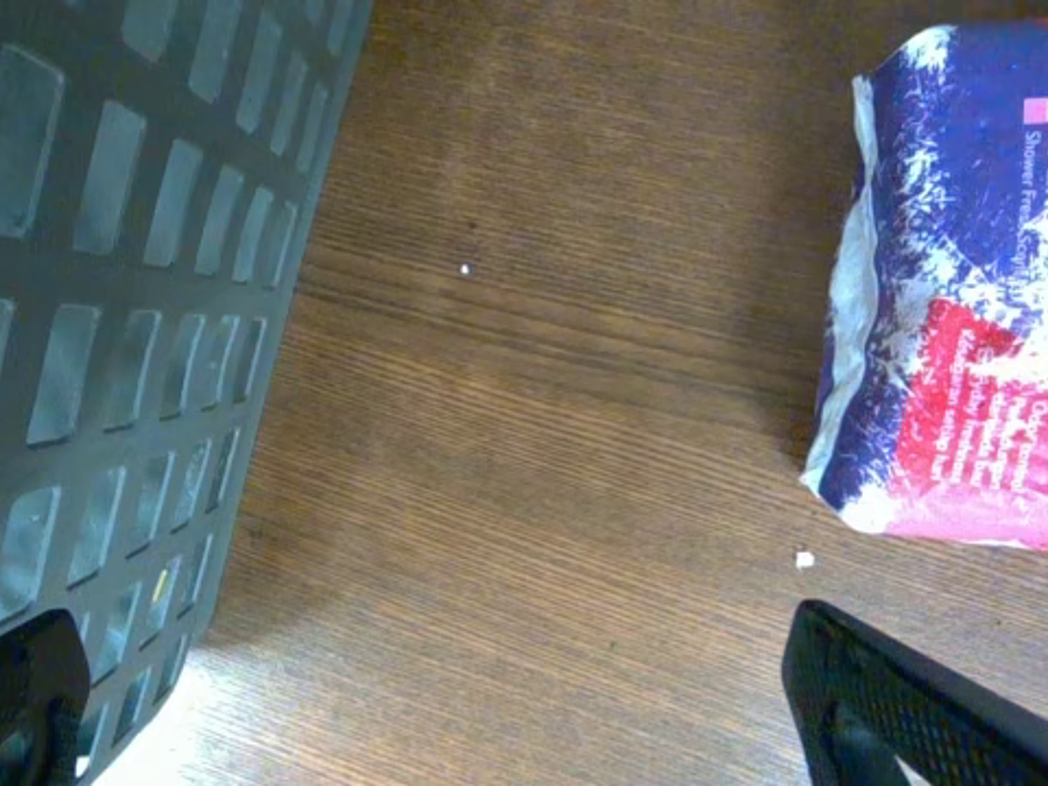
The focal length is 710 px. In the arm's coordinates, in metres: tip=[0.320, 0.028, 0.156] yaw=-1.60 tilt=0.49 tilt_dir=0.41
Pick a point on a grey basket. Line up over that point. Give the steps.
Grey basket: at (38, 162)
Spot straight below the gripper: (541, 481)
Error right in the picture ≈ -0.066 m
Error up in the picture ≈ 0.070 m
Picture right, in the arm's axes = (cos(yaw), sin(yaw)) = (cos(-1.60), sin(-1.60)) = (-0.029, -1.000)
Picture up, in the arm's axes = (-sin(yaw), cos(yaw)) = (1.000, -0.029)
Move = error right · picture right + error up · picture up = -0.066 · (-0.029, -1.000) + 0.070 · (1.000, -0.029) = (0.072, 0.064) m
Goal = tip + move = (0.320, 0.028) + (0.072, 0.064) = (0.392, 0.092) m
Length of the move = √(0.072² + 0.064²) = 0.096 m
Lined up already (within 0.02 m)? 0.096 ≥ 0.02, so no
